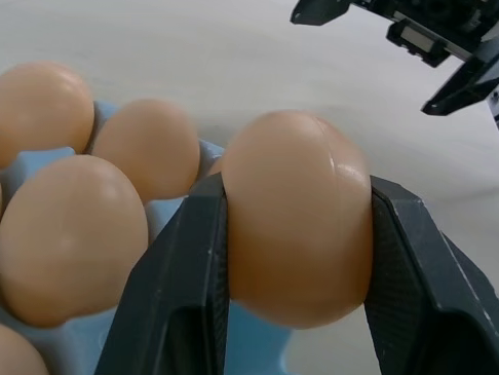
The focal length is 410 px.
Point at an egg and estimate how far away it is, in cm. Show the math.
Location: (296, 178)
Endpoints: (291, 111), (306, 327)
Apparent span = √((306 − 291)² + (327 − 111)²) = 217 px
Physical span ≈ 4.6 cm
Depth = focal length × physical span ÷ apparent span = 410 × 4.6 ÷ 217 = 8.7 cm
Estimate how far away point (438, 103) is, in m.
0.19
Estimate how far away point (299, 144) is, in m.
0.09
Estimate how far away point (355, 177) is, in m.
0.08
